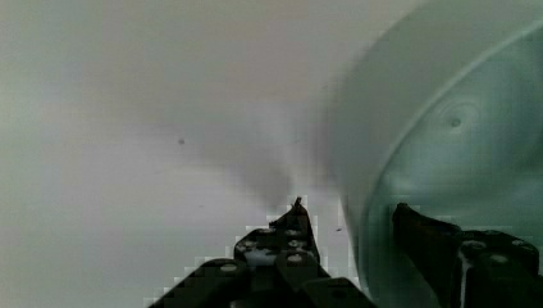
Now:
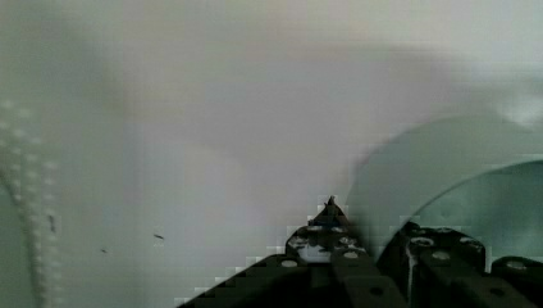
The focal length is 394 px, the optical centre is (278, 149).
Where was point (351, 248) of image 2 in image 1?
on the gripper
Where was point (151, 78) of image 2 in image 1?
out of view
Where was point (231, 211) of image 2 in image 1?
out of view
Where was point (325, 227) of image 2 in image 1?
on the gripper
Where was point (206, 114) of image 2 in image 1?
out of view
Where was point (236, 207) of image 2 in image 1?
out of view
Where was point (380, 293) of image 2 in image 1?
on the gripper
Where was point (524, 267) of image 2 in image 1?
on the gripper
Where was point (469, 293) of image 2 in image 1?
on the gripper
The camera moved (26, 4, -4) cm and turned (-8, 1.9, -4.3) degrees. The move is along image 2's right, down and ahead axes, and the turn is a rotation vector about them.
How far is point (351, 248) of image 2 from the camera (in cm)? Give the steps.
Match in image 1: it moves with the camera, so can't triangulate
Estimated depth ~ 12.1 cm
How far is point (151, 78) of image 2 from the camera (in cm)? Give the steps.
Match in image 1: out of view, so can't triangulate
Estimated depth ~ 20.1 cm
